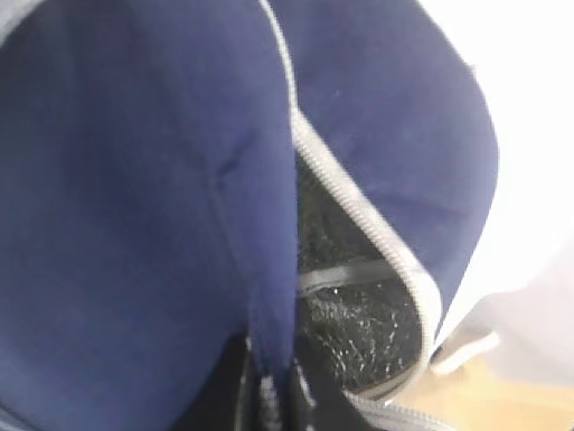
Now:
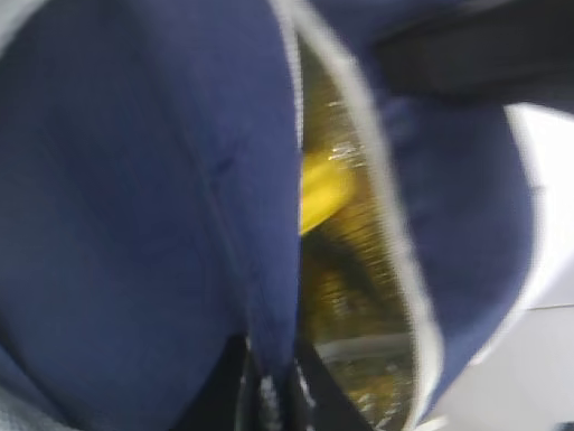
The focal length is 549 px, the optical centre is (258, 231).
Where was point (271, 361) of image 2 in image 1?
on the gripper
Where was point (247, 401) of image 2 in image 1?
on the gripper
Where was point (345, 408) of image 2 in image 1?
on the gripper
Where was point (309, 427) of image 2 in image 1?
on the gripper
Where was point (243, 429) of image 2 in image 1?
on the gripper
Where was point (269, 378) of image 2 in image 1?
on the gripper
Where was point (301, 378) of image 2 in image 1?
on the gripper
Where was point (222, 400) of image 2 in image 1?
on the gripper
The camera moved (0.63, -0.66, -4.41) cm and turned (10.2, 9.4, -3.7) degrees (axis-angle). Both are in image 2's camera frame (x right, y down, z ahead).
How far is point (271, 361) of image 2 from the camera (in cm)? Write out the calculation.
Same point in image 1: it moves with the camera, so can't triangulate
Estimated depth ≈ 10.2 cm
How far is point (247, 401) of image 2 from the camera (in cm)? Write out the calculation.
Same point in image 1: it moves with the camera, so can't triangulate
Estimated depth ≈ 9.0 cm
